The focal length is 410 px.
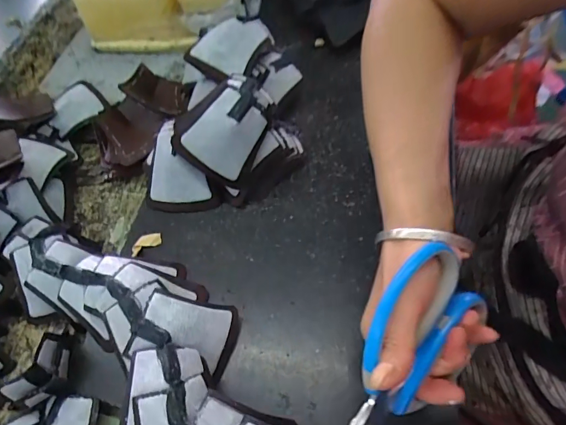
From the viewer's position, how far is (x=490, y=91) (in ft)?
2.98

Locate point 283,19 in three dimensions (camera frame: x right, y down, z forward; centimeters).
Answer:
(-0.3, -26.6, 59.3)

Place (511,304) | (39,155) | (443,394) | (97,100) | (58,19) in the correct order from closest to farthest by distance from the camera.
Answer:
(443,394)
(511,304)
(39,155)
(97,100)
(58,19)

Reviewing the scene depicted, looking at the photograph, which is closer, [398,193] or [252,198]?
[398,193]

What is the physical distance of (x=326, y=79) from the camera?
523 mm

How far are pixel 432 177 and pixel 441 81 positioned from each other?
0.08 meters

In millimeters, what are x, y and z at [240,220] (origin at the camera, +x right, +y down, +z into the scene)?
(-43, 8, 400)

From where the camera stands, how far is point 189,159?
0.38 meters

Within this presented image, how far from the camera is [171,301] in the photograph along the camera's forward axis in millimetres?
300

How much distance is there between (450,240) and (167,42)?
1.473 feet

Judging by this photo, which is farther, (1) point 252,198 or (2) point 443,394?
(1) point 252,198

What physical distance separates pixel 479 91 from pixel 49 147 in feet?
2.75

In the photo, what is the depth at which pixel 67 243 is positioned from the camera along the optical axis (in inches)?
14.68

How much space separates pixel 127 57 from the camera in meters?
0.56

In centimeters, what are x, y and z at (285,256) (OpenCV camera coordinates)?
(0.1, 4.1, 37.6)

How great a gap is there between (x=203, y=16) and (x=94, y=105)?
0.18 metres

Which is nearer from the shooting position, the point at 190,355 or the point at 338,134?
the point at 190,355

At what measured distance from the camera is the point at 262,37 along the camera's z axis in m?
0.45

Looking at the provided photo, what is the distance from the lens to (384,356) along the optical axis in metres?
0.23

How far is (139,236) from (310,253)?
16.9 centimetres

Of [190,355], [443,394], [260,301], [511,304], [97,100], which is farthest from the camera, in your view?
[97,100]

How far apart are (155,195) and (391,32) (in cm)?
25.6

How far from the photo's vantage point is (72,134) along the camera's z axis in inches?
19.72
